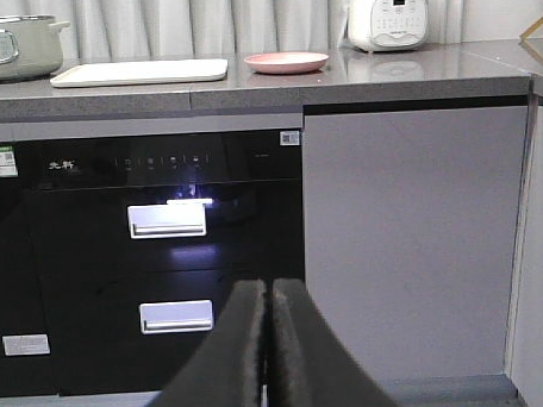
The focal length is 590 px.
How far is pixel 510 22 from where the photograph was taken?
173.4 centimetres

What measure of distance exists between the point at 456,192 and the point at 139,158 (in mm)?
668

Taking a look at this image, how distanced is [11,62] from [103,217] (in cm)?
40.5

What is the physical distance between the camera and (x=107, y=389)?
1.428 metres

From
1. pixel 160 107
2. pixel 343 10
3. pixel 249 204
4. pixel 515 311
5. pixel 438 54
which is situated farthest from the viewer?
pixel 343 10

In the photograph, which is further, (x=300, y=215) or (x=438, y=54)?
(x=438, y=54)

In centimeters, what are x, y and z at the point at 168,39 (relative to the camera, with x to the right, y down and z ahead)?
(-30.5, -48.4, 173.0)

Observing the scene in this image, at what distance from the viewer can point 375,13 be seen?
1515 mm

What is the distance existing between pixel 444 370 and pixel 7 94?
45.42 inches

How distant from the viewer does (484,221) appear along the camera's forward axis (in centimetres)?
128.5

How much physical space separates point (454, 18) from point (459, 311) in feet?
2.838

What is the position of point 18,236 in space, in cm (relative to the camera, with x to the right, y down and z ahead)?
(-53.9, 7.0, 127.0)

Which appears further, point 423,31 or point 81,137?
point 423,31

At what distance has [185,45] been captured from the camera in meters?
1.736

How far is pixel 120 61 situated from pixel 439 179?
95.9 cm

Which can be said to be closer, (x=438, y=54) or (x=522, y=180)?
(x=522, y=180)

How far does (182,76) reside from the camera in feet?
4.156

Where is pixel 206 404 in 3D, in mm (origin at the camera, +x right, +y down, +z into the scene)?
(-8, 25, 75)

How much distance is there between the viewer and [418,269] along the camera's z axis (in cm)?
132.6

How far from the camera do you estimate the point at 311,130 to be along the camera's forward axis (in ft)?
3.936

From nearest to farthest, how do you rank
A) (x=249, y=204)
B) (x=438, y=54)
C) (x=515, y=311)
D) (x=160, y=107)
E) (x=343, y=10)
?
(x=160, y=107), (x=249, y=204), (x=515, y=311), (x=438, y=54), (x=343, y=10)

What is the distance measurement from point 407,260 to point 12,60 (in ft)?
3.204

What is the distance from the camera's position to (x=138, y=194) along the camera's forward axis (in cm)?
124.6
